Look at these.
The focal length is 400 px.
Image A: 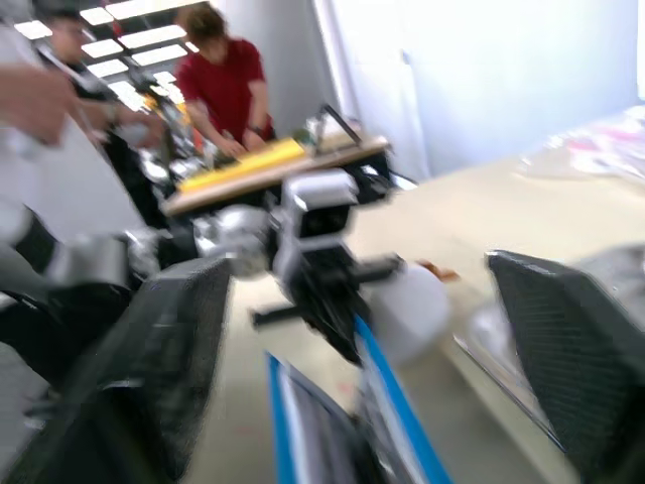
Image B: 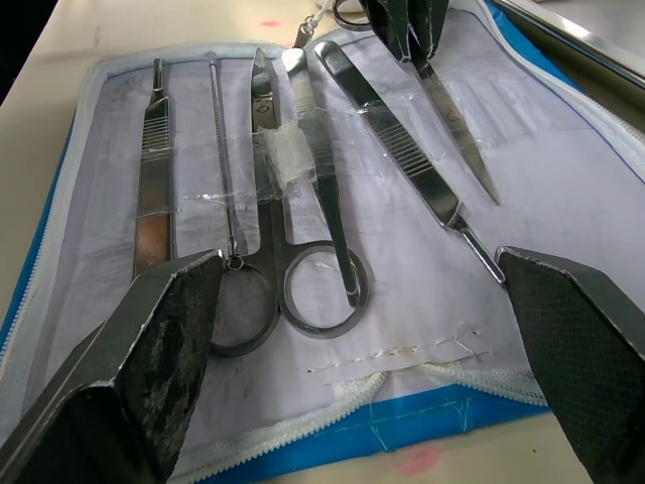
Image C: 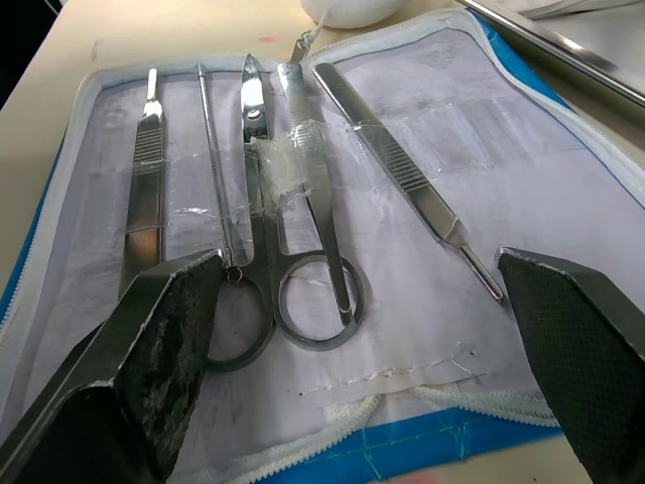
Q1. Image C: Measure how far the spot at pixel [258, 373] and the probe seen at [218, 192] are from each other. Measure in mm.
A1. 56 mm

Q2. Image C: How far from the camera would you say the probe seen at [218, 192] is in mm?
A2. 117 mm

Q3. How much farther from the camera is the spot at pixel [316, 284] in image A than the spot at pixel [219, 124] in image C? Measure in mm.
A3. 142 mm

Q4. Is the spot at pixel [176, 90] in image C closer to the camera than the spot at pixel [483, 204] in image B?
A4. No

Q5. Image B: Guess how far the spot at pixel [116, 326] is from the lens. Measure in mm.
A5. 62 mm

